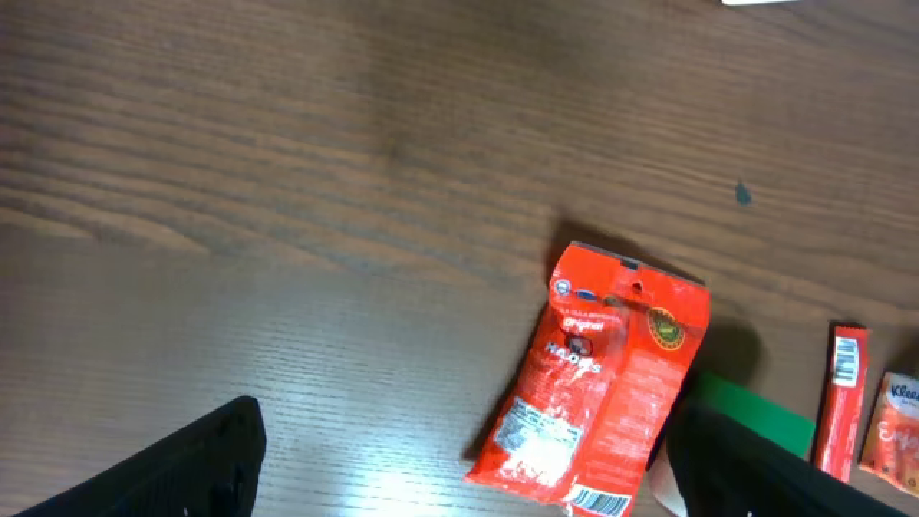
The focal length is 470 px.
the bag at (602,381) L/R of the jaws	right
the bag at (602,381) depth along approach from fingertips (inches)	5
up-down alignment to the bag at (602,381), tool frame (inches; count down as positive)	4
